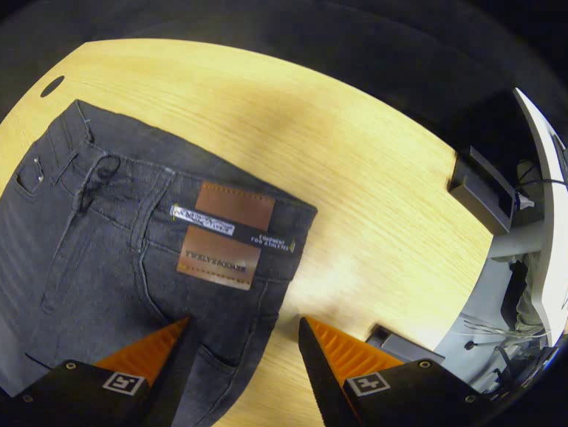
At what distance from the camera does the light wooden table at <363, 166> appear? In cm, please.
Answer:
17.9
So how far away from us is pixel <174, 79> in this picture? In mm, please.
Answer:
190
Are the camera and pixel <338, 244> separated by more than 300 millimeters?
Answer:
No.
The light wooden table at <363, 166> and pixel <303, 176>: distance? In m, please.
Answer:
0.051
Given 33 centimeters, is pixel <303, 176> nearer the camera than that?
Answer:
Yes.
